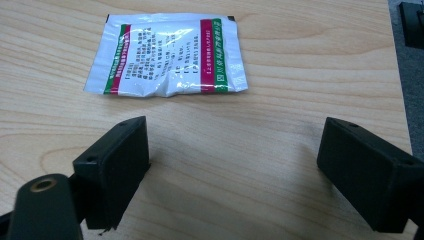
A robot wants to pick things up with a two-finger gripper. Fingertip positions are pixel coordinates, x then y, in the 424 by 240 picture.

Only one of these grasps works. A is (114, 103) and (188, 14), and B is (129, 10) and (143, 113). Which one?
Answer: B

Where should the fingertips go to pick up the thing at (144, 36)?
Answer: [[146, 110], [163, 11]]

